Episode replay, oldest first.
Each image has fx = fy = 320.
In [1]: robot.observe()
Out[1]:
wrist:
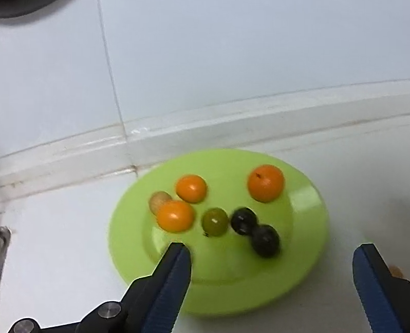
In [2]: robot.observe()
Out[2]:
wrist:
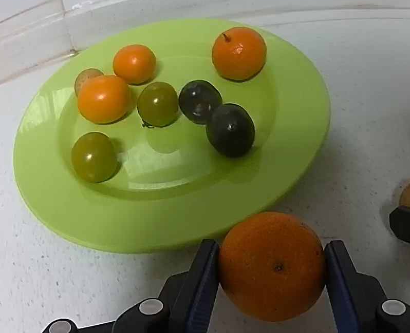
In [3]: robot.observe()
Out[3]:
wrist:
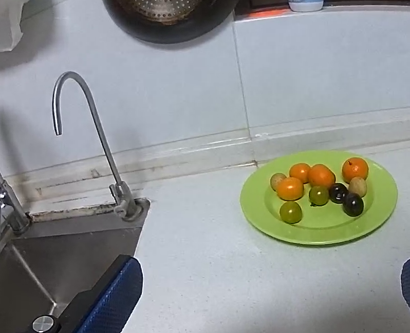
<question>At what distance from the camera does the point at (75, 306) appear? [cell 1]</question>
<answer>Approximately 26.2 cm</answer>
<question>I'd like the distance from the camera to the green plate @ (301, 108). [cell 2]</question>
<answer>Approximately 18.9 cm</answer>
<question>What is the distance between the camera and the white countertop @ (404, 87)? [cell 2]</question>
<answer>Approximately 22.1 cm</answer>
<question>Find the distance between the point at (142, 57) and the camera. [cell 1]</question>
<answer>Approximately 35.3 cm</answer>
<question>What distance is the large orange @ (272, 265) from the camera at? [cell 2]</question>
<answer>Approximately 9.8 cm</answer>
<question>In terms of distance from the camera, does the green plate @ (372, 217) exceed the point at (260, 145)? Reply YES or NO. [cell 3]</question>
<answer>NO</answer>
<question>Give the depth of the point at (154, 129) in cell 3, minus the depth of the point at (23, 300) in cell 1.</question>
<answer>28.6 cm</answer>
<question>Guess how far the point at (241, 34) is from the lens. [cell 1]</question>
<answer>Approximately 35.8 cm</answer>
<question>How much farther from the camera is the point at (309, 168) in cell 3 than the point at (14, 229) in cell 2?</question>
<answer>25.6 cm</answer>
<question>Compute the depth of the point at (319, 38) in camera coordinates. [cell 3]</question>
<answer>Approximately 45.3 cm</answer>
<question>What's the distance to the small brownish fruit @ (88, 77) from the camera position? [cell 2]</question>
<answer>Approximately 21.6 cm</answer>
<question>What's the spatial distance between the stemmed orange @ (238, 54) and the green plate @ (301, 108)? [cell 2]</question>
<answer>Approximately 5.8 cm</answer>
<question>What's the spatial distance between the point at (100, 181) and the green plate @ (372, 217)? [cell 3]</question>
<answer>Approximately 48.1 cm</answer>
